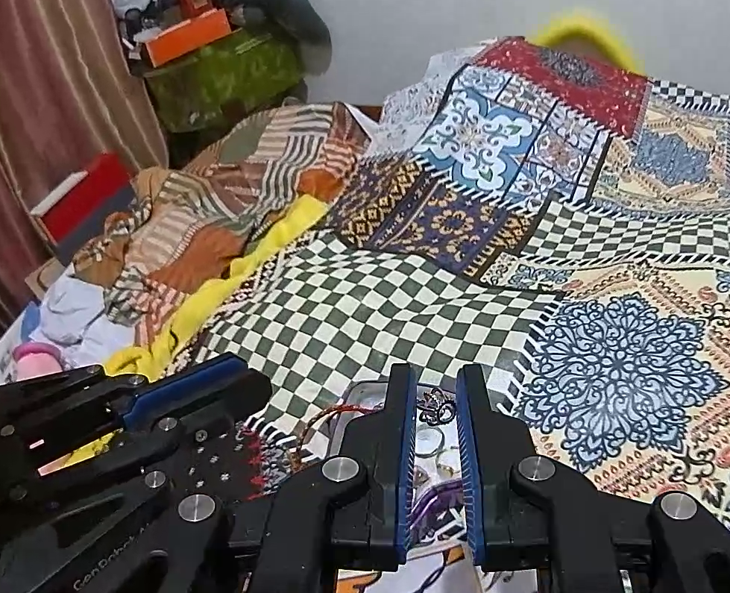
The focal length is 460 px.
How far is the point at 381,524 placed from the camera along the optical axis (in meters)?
0.069

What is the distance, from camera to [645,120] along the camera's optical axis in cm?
52.4

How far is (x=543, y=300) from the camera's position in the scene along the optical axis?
1.064ft

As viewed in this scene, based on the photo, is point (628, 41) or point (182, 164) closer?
point (628, 41)

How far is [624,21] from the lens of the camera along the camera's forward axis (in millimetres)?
959

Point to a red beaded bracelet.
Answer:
(322, 419)

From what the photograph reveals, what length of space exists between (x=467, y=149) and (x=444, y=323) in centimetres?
25.2

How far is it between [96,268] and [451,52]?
2.440 feet

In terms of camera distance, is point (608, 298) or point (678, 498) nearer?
point (678, 498)

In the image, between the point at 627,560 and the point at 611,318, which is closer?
the point at 627,560

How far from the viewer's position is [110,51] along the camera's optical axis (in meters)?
1.374

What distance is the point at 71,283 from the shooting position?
0.750 metres

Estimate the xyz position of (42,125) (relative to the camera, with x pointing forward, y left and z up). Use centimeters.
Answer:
(131.5, 122.4, 59.0)

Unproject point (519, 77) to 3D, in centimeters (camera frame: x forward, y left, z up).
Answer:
(52.9, -19.6, 28.6)

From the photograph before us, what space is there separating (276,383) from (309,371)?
28 millimetres

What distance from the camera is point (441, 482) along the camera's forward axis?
0.729 ft

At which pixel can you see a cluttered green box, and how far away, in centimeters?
(218, 72), 133.4 centimeters

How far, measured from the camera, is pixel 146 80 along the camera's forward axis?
1467 mm

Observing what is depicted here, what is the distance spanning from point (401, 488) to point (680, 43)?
4.562ft
